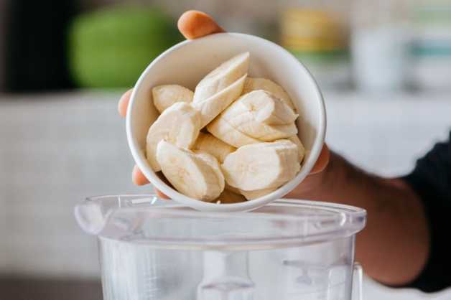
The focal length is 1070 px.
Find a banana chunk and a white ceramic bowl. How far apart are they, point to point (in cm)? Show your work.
Banana chunk: at (260, 116), depth ~ 62.0 cm
White ceramic bowl: at (195, 69), depth ~ 67.9 cm
Difference across the image ~ 5.1 cm
Depth difference = 67.9 - 62.0 = 5.9 cm
Straight-line distance = sqrt(difference across the image**2 + depth difference**2) = sqrt(5.1**2 + 5.9**2) = 7.8 cm
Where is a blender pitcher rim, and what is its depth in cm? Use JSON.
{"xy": [164, 211], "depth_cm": 55.4}
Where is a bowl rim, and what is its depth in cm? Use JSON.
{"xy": [226, 206], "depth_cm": 60.7}
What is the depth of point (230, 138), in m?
0.64
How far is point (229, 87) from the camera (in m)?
0.64
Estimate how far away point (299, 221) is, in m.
0.56
